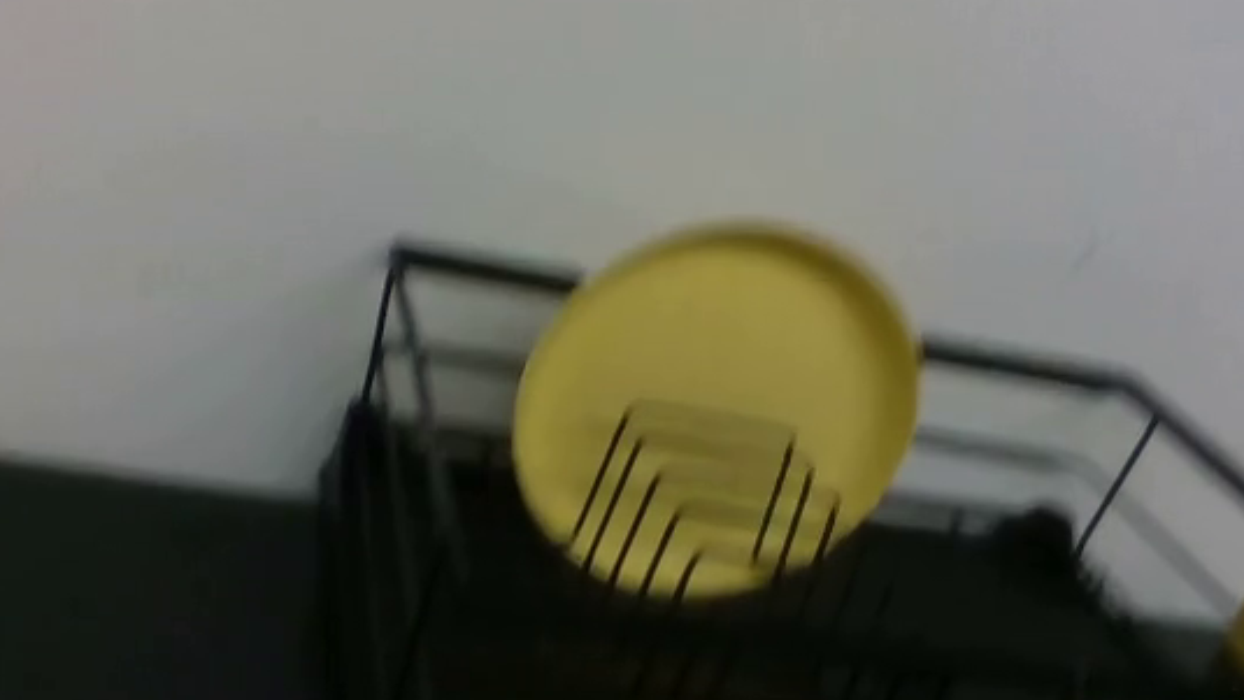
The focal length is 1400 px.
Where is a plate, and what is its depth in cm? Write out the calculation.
Pixel: (717, 403)
Edge pixels: (545, 533), (885, 286)
Size in pixels = √((885 - 545)² + (533 - 286)²) = 420 px
True size ≈ 19.1 cm
Distance from the camera = focal length · true size / size in pixels = 1400 · 19.1 / 420 = 63.7 cm
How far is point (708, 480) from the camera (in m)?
0.667
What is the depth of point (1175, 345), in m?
0.801
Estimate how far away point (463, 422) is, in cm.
74.7
